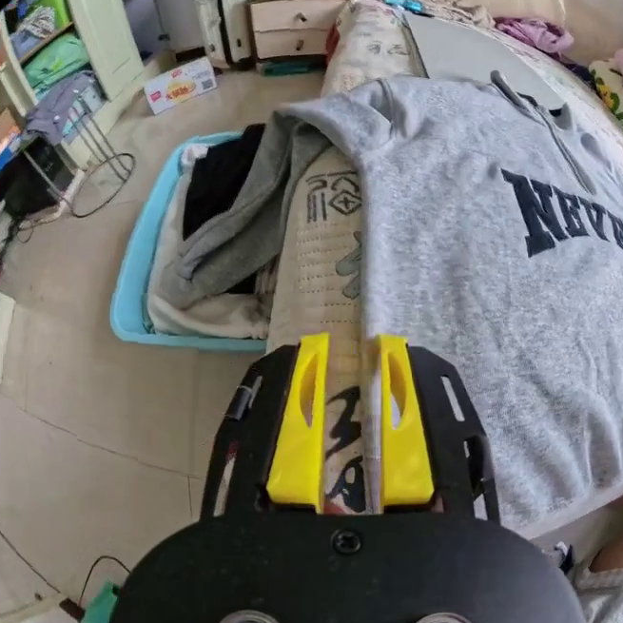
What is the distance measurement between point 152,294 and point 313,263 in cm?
48.5

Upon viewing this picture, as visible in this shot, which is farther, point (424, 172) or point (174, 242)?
point (174, 242)

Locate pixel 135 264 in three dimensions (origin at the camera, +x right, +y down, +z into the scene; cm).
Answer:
(-44.1, -12.0, 59.0)

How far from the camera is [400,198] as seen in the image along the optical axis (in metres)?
0.271

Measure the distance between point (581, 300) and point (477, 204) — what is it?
17.4cm

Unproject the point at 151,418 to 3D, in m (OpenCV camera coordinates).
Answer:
(-0.537, 0.333, 0.758)

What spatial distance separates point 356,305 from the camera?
0.778 ft

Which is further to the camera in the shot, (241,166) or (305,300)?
(241,166)

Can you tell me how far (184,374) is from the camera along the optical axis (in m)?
0.795

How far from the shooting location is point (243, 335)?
486 millimetres

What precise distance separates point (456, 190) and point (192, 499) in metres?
0.992

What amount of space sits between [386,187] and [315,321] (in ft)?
0.561

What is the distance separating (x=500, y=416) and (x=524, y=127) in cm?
52.6

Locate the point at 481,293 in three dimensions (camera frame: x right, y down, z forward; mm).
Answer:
(164, -20, 224)

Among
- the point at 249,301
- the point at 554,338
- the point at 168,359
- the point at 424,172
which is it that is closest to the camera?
the point at 554,338

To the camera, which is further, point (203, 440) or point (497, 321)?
point (203, 440)

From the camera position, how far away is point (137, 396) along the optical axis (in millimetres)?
781

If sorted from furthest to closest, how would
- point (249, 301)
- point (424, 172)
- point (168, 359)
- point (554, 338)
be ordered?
point (168, 359) > point (249, 301) > point (424, 172) > point (554, 338)

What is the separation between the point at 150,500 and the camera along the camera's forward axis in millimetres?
665

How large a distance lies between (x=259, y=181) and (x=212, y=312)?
28.0cm

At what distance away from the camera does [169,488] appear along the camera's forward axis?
0.683 meters

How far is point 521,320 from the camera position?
0.209 m

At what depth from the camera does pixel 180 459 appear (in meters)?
0.709
